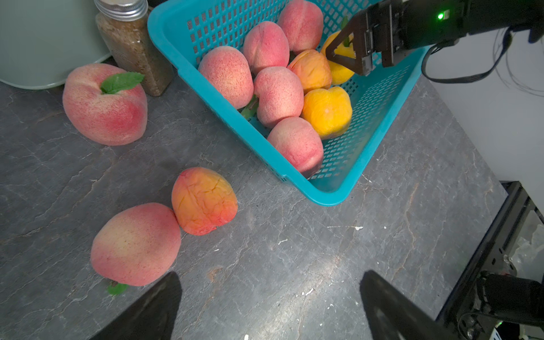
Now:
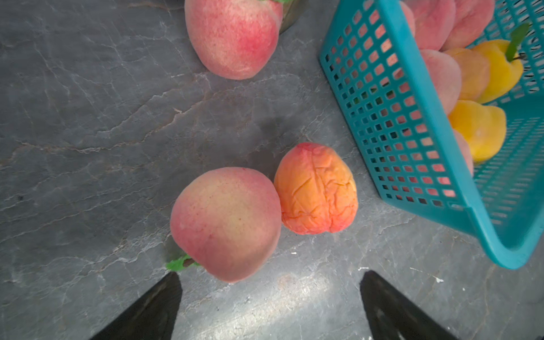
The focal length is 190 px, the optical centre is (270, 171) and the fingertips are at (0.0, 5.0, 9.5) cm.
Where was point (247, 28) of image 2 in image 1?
[107, 116]
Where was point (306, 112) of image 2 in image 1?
[201, 141]
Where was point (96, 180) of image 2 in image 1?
[42, 251]
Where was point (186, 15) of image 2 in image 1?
[70, 120]
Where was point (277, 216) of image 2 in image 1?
[164, 229]
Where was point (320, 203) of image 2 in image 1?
[194, 209]
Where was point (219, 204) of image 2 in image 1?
[109, 237]
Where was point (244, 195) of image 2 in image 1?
[129, 225]
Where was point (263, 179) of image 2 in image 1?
[153, 208]
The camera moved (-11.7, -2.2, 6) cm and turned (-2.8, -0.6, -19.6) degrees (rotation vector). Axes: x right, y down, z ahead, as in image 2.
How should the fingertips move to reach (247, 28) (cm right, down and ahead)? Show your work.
In image 1: (107, 116)
Lens distortion: small
Corrected for the turn = (107, 116) rotated by (2.8, 0.6, 19.6) degrees = (137, 54)
Parallax in x = 137 - 247 = -110 px
Pixels from centre = 137 - 270 = -133 px
Depth = (focal length × move right - pixels from centre × move ahead) / parallax = (190 × (-11.7) - (-133) × 6) / (-110) = (-2223 - (-798)) / (-110) = -1425 / (-110) = 13.0 cm
Right of the camera ≈ -1.5 cm
Down from the camera ≈ -9.2 cm
From the fingertips = (right, down, depth) - fingertips = (-1.5, -9.2, 13.0) - (0.0, 5.0, 9.5) = (-1.5, -14.2, 3.5) cm
If I closed now, would that point be between the fingertips? no
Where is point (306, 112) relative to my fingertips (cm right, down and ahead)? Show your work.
In image 1: (201, 141)
Lens distortion: small
Corrected for the turn = (201, 141) rotated by (2.8, 0.6, 19.6) degrees = (218, 110)
Parallax in x = 218 - 306 = -88 px
Pixels from centre = 218 - 270 = -52 px
Depth = (focal length × move right - pixels from centre × move ahead) / parallax = (190 × (-11.7) - (-52) × 6) / (-88) = (-2223 - (-312)) / (-88) = -1911 / (-88) = 21.7 cm
Right of the camera ≈ 4.1 cm
Down from the camera ≈ -6.4 cm
From the fingertips = (right, down, depth) - fingertips = (4.1, -6.4, 21.7) - (0.0, 5.0, 9.5) = (4.1, -11.4, 12.2) cm
If I closed now, would that point be between the fingertips? no
